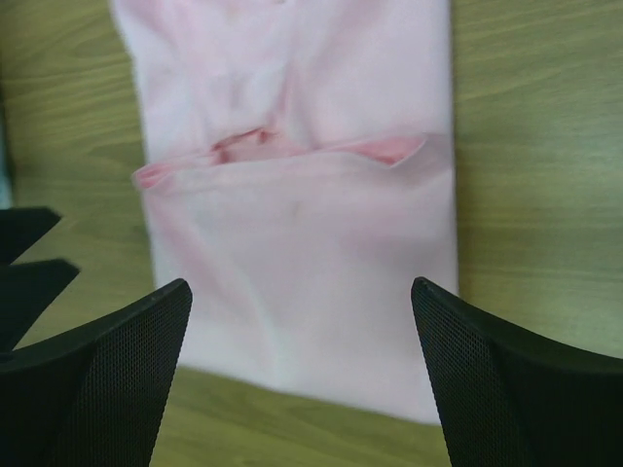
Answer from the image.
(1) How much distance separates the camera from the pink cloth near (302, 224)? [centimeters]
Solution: 27.2
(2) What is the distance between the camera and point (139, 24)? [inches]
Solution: 12.0
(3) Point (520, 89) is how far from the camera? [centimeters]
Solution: 20.0
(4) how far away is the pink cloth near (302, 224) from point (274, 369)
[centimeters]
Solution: 12.4
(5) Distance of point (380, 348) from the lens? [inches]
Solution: 10.3
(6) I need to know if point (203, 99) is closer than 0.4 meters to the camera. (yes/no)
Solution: yes
